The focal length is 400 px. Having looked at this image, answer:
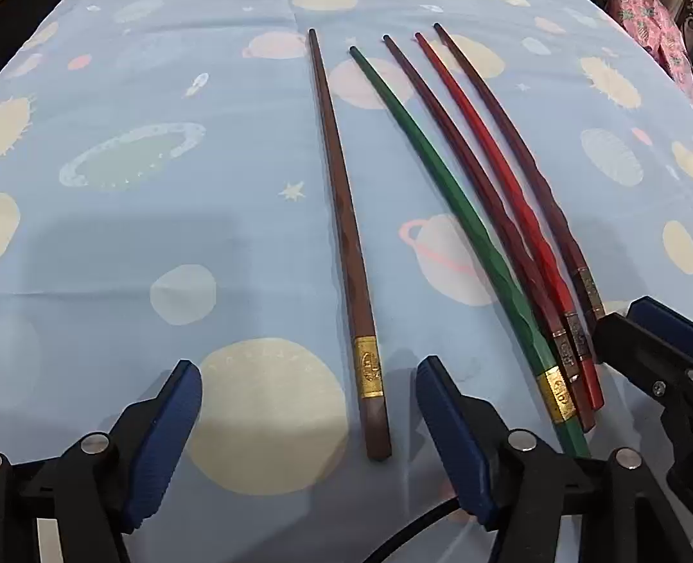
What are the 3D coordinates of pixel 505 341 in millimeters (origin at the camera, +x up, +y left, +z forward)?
(-22, -58, 136)

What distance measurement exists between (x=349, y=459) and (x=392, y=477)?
1.5cm

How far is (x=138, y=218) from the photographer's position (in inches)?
5.68

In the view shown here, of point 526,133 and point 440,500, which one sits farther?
point 526,133

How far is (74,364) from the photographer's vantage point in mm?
115

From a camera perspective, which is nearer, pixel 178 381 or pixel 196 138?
pixel 178 381

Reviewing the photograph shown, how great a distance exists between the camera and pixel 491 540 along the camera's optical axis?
0.339 ft

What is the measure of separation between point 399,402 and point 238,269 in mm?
73

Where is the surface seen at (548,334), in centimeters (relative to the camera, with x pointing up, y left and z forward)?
(-2.1, -7.7, 13.6)

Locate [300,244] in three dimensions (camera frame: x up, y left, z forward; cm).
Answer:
(1.4, 1.7, 14.6)

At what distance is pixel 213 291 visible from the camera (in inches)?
5.27

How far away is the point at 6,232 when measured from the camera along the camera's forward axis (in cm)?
13.4

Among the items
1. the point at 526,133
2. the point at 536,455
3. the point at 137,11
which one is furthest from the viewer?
the point at 137,11

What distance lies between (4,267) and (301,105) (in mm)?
164

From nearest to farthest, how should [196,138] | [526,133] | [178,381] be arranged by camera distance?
[178,381] < [196,138] < [526,133]

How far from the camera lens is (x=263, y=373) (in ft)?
0.405

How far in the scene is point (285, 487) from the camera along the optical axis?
10.8 centimetres

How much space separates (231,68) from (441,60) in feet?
0.426

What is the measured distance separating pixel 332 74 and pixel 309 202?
9.3cm

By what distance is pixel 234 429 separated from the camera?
114mm

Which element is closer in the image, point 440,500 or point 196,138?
point 440,500

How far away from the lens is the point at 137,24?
0.733ft

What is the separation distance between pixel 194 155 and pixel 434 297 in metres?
0.120
